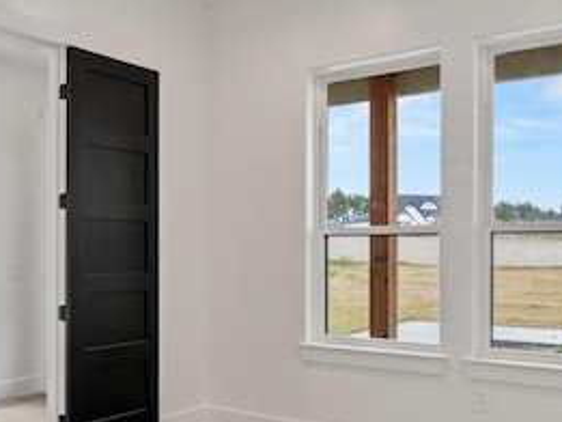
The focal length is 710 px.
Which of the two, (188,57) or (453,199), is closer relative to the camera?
(453,199)

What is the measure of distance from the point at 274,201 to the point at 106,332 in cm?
140

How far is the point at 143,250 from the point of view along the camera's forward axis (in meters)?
4.39

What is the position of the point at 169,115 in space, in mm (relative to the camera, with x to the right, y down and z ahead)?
(-754, -625, 4692)

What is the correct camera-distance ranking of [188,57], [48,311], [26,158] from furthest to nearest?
[26,158]
[188,57]
[48,311]

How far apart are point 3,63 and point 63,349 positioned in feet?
10.5

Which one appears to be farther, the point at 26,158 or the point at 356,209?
the point at 26,158

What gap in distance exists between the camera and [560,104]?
396 centimetres

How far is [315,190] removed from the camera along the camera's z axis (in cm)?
465

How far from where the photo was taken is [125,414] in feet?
13.7

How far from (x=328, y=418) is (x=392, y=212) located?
1.35 metres

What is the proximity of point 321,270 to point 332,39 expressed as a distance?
1.45m

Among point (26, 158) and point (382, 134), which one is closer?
point (382, 134)

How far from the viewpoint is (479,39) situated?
4054 millimetres

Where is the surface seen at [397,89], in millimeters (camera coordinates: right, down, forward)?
(691, -728, 4477)

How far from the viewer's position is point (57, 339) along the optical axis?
12.6 ft

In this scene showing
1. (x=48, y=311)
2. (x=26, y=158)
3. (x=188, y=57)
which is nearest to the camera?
(x=48, y=311)

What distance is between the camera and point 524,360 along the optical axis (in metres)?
3.87

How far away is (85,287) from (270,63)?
76.2 inches

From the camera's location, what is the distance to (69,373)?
3.83m

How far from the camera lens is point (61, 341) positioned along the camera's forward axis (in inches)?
152

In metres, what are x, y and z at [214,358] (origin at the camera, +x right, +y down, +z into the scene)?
(-0.48, 1.05, 4.89)

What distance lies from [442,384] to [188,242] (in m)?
1.89
